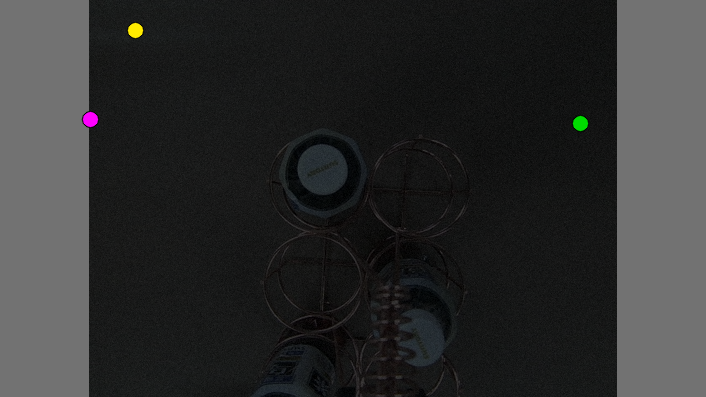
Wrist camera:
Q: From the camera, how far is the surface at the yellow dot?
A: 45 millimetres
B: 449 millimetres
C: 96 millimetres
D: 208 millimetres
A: B
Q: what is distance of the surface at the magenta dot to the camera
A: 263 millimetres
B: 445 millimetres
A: B
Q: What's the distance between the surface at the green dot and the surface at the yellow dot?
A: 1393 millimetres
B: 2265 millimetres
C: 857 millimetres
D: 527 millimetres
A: D
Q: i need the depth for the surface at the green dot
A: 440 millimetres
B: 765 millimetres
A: A
